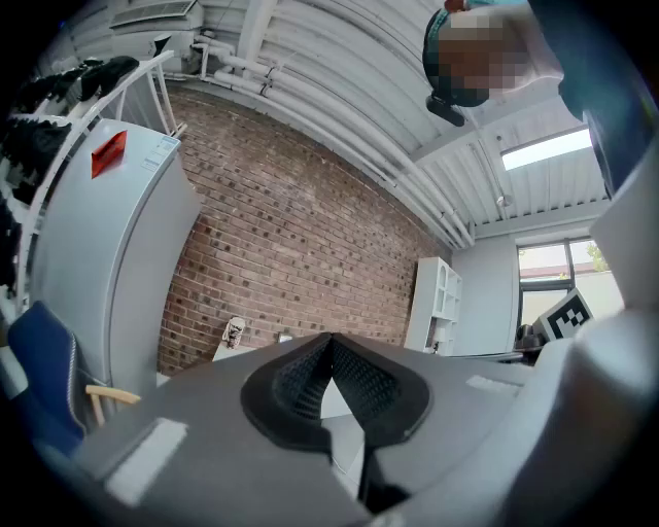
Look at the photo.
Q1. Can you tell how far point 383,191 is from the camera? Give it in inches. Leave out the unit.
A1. 62

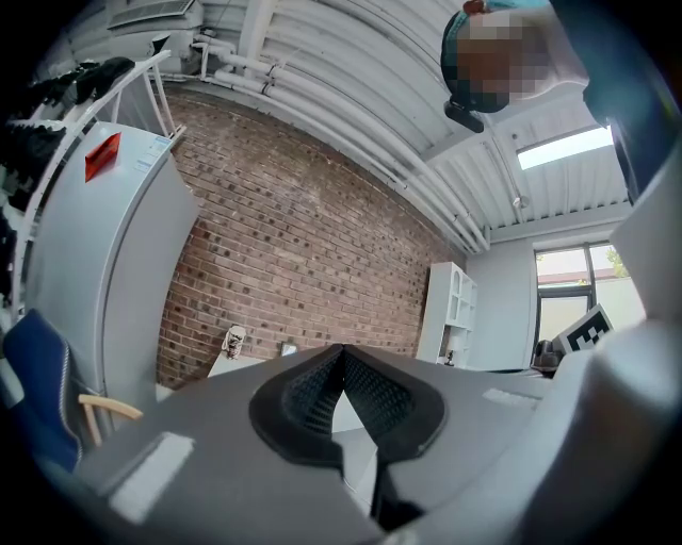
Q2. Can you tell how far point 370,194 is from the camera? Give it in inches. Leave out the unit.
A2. 55

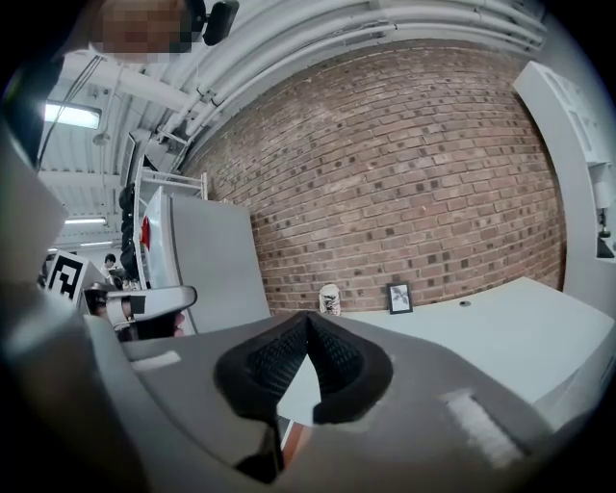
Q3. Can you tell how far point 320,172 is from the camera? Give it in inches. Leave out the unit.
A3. 29

